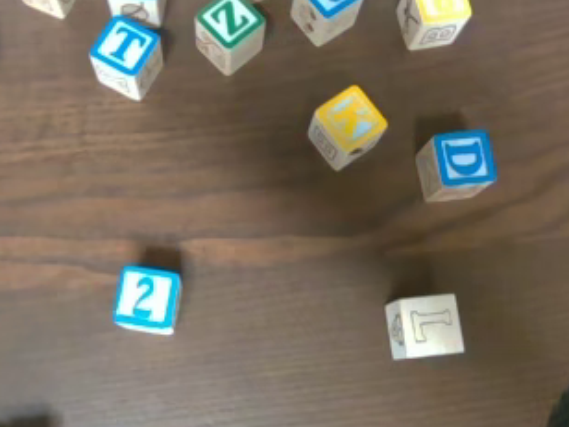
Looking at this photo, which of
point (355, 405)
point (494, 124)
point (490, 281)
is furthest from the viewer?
point (494, 124)

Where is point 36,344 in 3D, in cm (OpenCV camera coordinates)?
(-13.6, 7.2, 31.2)

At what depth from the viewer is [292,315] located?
1.090 feet

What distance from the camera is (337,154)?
1.119 feet

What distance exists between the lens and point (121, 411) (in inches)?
12.12

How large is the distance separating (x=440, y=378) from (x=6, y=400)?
0.774 feet

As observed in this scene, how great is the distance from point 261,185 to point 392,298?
9.8cm

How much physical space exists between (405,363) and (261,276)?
0.092 m

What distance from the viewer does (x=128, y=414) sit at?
0.308 metres

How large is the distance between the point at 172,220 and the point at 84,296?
65mm

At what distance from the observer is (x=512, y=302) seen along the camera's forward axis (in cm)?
34.8

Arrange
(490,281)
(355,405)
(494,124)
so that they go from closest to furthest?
(355,405)
(490,281)
(494,124)

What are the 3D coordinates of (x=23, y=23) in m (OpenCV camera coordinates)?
(-0.162, -0.118, 0.365)

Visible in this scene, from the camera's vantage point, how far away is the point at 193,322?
32.5 cm

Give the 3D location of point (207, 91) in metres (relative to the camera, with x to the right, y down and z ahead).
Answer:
(-0.047, -0.073, 0.364)

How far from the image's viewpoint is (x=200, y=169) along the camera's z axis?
35.0cm

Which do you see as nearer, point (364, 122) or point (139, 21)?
point (364, 122)

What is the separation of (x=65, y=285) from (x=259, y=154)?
0.134 m

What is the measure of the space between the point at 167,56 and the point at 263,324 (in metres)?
0.173

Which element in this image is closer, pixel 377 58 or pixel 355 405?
pixel 355 405

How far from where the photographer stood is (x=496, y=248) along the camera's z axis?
0.356m

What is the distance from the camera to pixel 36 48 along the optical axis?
0.361 metres
